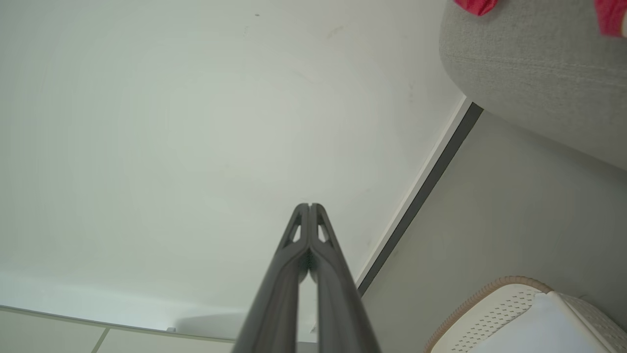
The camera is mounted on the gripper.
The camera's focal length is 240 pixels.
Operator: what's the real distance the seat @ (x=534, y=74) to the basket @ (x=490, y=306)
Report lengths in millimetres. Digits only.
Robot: 366
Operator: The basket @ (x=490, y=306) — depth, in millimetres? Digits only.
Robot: 391
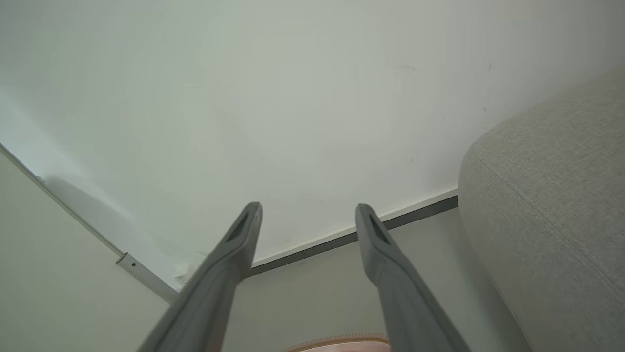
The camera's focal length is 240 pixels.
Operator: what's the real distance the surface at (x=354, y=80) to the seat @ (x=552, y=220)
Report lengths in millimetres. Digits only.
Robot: 468
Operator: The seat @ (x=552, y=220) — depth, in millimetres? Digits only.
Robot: 228
